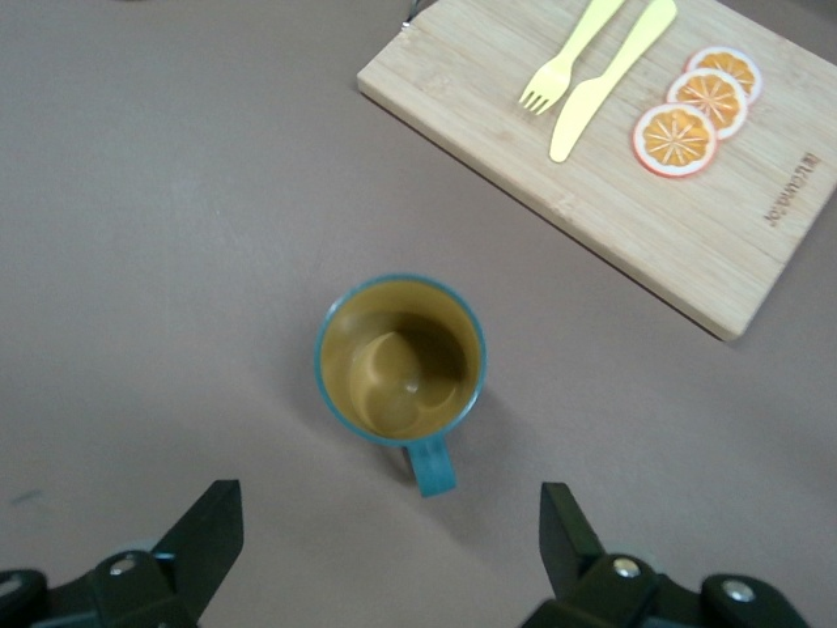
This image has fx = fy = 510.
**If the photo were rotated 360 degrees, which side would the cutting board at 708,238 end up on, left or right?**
Right

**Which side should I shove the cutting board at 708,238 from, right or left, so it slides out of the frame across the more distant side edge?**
Right

